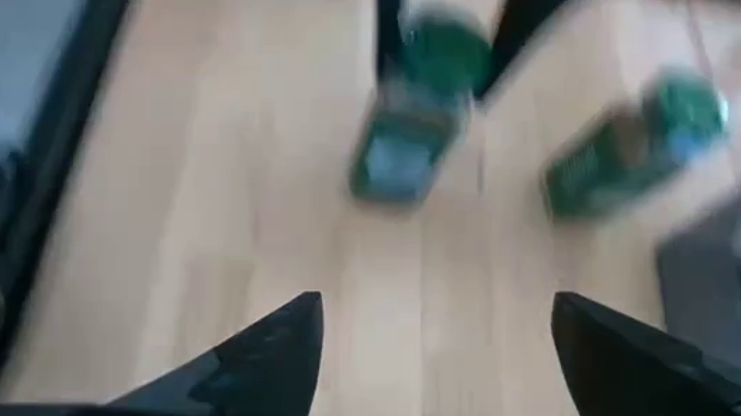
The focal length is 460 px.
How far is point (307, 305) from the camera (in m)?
0.095
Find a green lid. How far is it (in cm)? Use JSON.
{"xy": [446, 54], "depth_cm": 19.0}
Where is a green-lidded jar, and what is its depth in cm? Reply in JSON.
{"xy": [655, 134], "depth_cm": 22.7}
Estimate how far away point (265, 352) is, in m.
0.073
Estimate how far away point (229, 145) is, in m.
0.266
